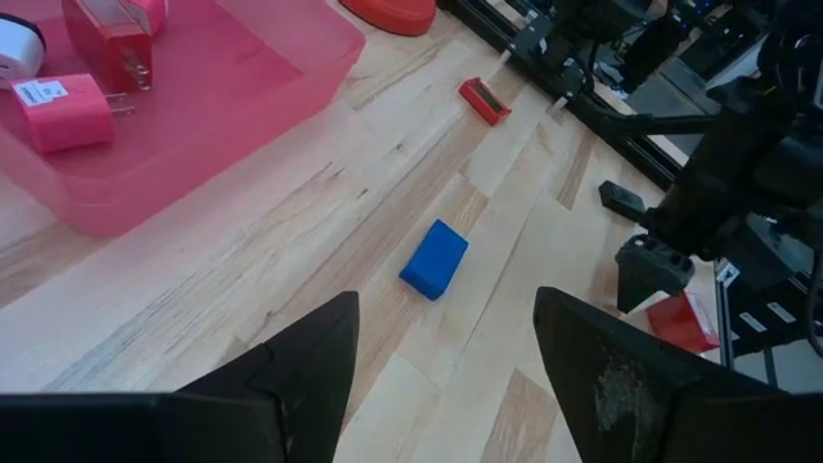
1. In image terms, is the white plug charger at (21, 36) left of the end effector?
Yep.
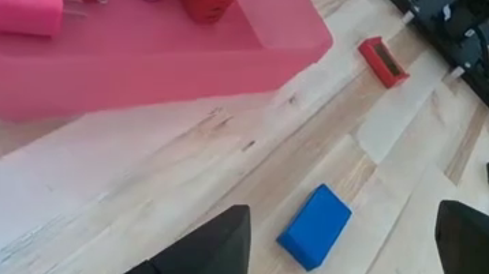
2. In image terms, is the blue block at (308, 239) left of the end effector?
Yep.
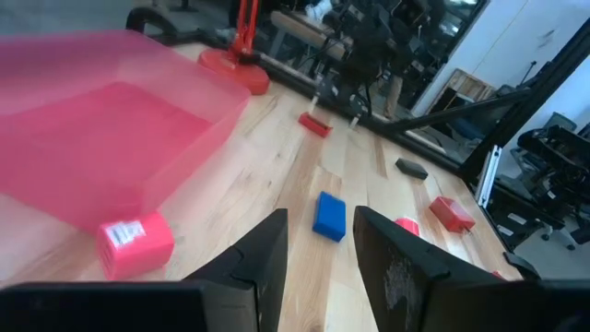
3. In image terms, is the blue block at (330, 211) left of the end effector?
Nope.
